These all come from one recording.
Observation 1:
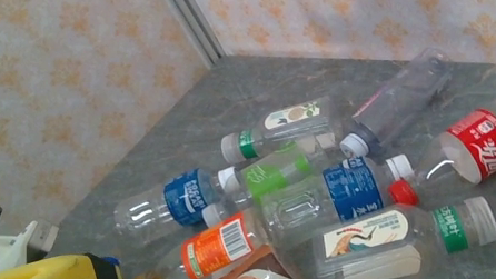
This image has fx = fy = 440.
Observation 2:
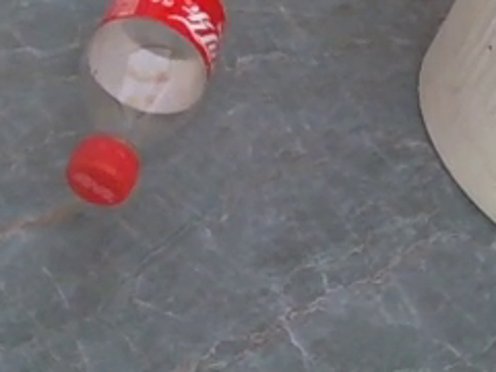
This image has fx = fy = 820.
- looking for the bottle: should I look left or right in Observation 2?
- left
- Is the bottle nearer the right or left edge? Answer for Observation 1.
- right
